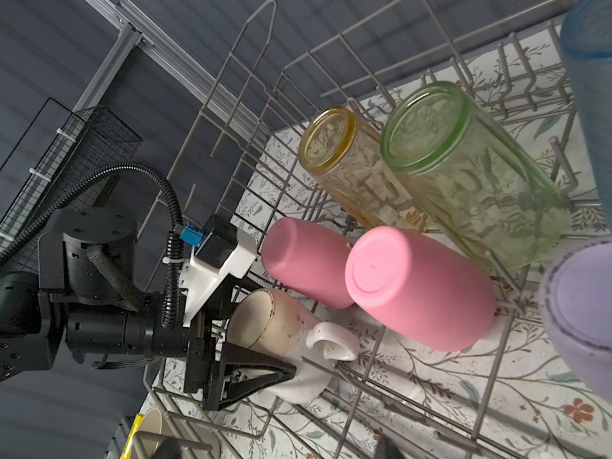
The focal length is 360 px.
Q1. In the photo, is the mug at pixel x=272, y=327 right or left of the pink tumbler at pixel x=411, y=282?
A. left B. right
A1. A.

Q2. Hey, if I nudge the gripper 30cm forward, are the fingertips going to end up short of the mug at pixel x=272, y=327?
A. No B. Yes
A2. A.

